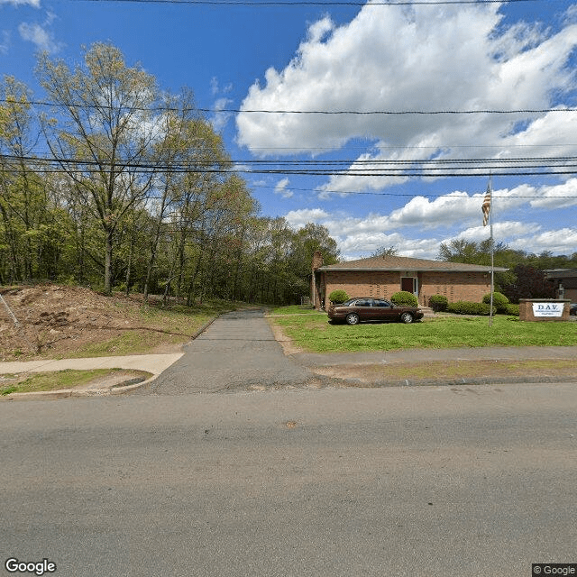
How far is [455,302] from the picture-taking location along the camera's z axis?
2272 centimetres

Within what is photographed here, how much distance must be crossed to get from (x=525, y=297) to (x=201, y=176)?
3484 cm

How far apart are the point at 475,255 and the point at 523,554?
60409mm

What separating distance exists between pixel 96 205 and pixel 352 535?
22.9 metres

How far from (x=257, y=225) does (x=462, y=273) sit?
2107 cm

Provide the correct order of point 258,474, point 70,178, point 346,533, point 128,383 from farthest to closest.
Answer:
point 70,178, point 128,383, point 258,474, point 346,533

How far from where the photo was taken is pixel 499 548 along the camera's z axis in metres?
2.41

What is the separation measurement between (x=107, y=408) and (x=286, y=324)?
12.4 metres

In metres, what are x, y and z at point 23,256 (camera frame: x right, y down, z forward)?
(-21.17, -2.56, 25.03)

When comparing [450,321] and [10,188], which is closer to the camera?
[450,321]

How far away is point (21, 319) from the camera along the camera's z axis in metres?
12.2

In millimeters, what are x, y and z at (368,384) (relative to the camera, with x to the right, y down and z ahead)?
(1730, 2082, 6785)

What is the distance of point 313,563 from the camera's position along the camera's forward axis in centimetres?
231

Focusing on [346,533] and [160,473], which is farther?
[160,473]

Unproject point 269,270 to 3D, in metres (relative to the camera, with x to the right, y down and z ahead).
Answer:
(-2.81, -2.68, 45.41)

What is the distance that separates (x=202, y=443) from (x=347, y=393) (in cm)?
310

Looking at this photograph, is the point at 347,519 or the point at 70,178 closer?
the point at 347,519

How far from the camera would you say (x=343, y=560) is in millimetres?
2328

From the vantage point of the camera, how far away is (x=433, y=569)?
88.1 inches

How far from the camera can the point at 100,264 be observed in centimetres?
2308

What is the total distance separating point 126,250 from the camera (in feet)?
73.7

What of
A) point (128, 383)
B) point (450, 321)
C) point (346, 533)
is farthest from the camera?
point (450, 321)

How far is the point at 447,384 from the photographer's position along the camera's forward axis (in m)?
6.80
